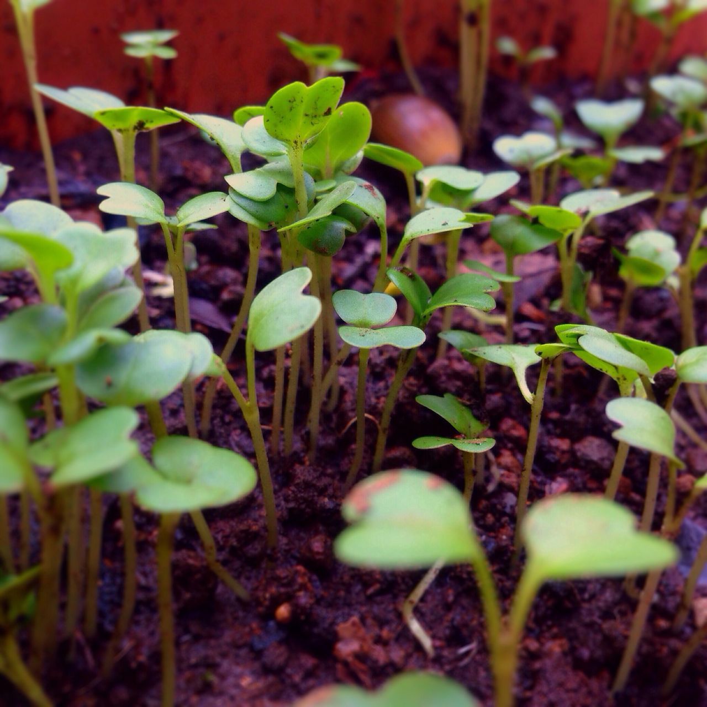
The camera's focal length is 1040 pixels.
- What's the real length of the green seedling sprout at 295,136, longest dimension?
- About 60 millimeters.
- Measure the straight-line distance from the green leaf at 589,541 to the green seedling sprout at 295,136.
- About 84 millimeters.
- How far from the camera would you say the green seedling sprout at 295,136 is?
- About 171 millimeters.
- Looking at the thin green stem at 126,584, how wide is it?
- About 2 millimeters.
